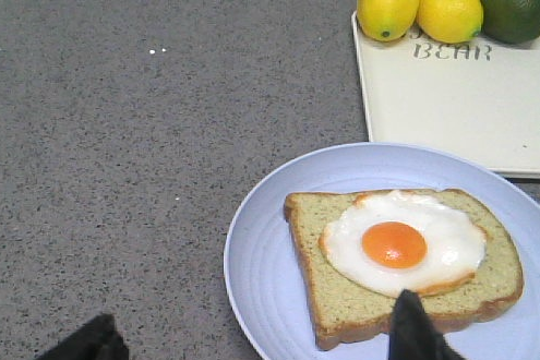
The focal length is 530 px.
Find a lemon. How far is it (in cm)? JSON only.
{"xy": [385, 21], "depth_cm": 52.7}
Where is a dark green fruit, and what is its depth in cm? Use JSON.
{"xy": [512, 21], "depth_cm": 53.3}
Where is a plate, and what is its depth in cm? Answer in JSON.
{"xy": [534, 349], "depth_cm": 32.4}
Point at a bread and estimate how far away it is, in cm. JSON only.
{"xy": [347, 311], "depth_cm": 31.7}
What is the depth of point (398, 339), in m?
0.110
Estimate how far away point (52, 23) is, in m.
0.571
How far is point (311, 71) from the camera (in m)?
0.527
